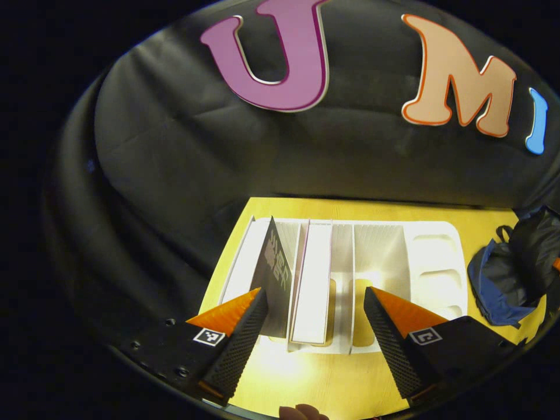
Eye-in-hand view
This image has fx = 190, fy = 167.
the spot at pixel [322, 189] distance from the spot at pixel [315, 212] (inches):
2.9
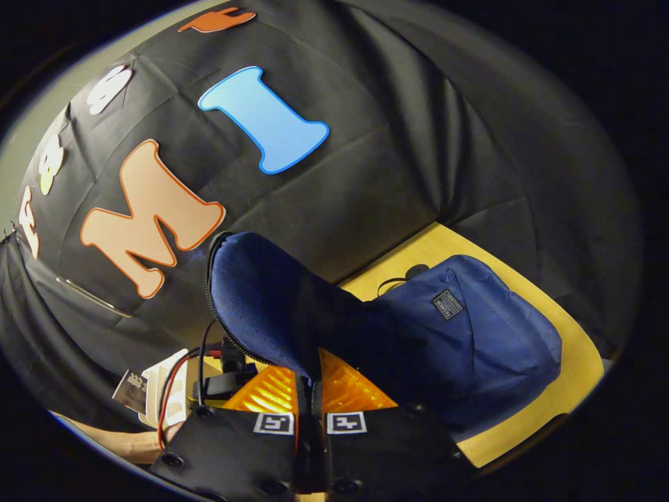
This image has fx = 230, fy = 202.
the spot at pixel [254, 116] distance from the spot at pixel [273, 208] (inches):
9.9
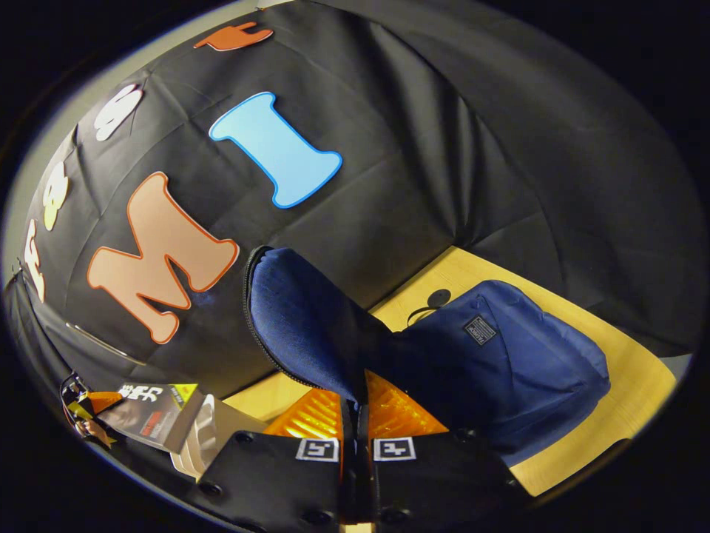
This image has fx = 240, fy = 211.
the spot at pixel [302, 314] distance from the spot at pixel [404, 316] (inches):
19.7
